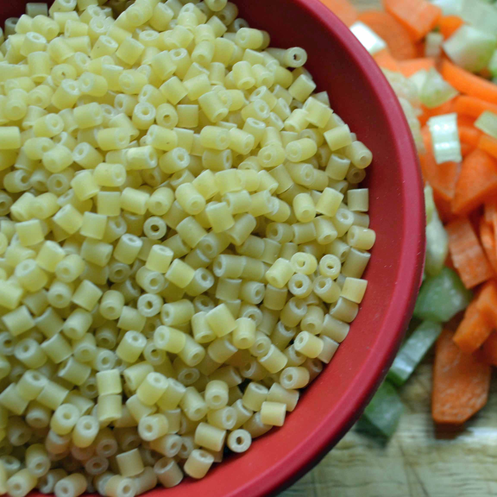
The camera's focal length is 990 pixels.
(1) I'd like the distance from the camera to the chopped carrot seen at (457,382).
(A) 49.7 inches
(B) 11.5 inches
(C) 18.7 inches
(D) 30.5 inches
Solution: B
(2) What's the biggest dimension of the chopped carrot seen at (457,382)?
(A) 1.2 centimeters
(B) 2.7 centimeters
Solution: B
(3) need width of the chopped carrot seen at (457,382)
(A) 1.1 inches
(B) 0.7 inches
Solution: B
